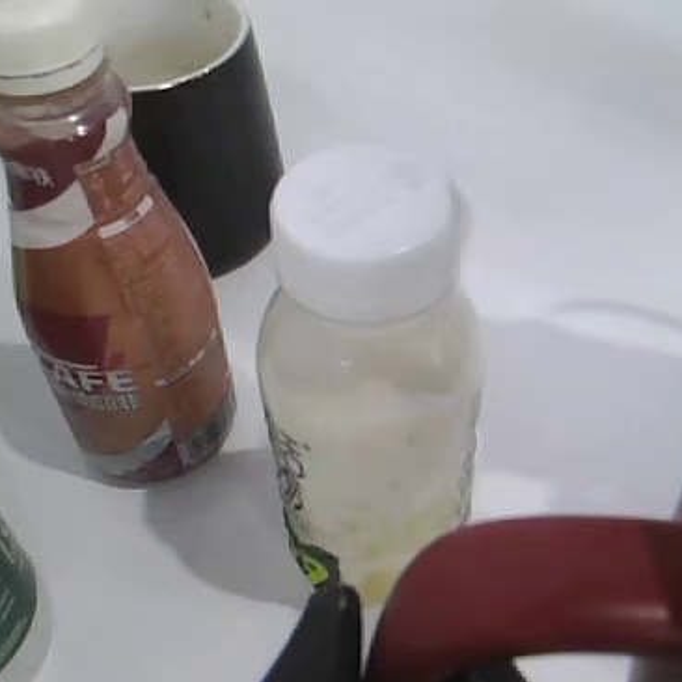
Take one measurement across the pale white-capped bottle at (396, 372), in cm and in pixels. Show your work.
Actual size ≈ 5.3 cm
Edges: (260, 390), (482, 361)
Size in pixels = √((482 - 260)² + (390 - 361)²) = 224 px
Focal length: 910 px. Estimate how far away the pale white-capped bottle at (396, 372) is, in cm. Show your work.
Depth = focal length · actual size / size in pixels = 910 · 5.3 / 224 = 21.5 cm
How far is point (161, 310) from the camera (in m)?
0.264
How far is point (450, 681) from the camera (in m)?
0.092
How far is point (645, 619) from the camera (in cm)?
8.7
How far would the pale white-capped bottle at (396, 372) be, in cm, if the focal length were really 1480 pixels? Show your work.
Depth = focal length · actual size / size in pixels = 1480 · 5.3 / 224 = 35.0 cm
